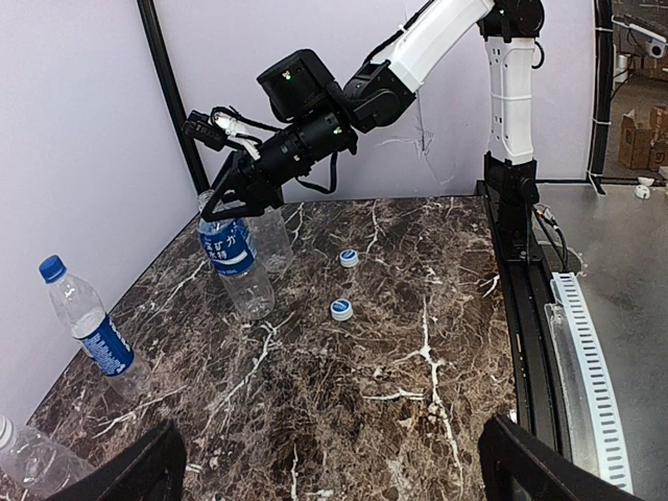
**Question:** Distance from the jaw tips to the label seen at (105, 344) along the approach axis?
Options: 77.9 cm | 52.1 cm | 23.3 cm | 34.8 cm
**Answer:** 23.3 cm

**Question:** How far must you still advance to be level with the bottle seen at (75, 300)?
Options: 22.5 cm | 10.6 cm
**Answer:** 22.5 cm

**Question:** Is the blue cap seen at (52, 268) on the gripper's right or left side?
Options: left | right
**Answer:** left

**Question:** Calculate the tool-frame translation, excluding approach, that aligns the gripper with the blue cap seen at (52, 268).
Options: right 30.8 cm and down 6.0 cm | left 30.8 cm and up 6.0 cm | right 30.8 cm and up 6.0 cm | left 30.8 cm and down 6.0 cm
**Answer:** left 30.8 cm and down 6.0 cm

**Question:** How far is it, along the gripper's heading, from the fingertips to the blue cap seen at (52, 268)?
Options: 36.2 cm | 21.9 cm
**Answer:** 21.9 cm

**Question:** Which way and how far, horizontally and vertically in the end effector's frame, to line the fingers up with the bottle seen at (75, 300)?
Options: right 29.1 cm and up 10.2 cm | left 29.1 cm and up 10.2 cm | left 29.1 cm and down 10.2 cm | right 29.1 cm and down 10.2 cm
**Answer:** left 29.1 cm and down 10.2 cm

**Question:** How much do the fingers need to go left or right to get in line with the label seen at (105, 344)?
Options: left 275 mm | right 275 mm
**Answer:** left 275 mm

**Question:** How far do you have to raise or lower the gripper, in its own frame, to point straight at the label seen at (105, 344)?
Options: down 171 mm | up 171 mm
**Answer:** down 171 mm

